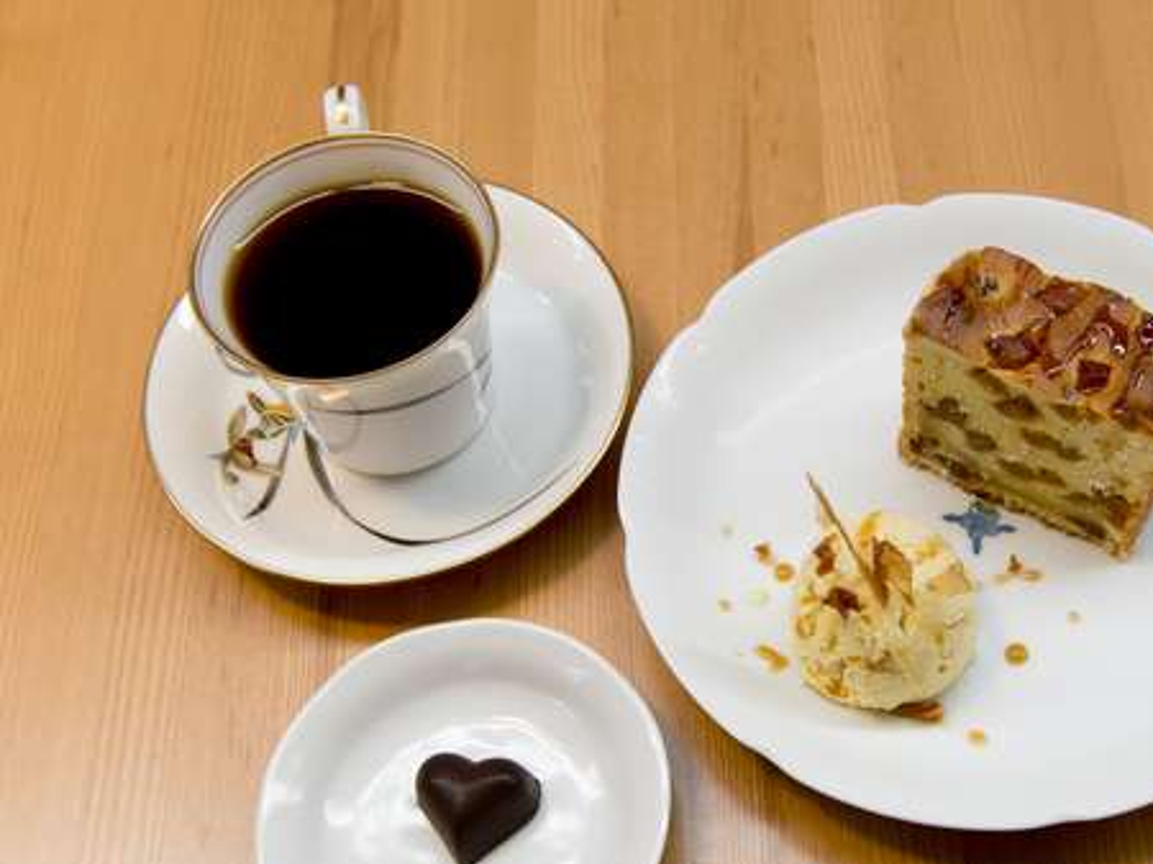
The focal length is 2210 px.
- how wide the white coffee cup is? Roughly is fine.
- 3 inches.
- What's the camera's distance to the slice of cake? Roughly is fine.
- 24 inches.
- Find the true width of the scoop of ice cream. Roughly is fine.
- 2 inches.
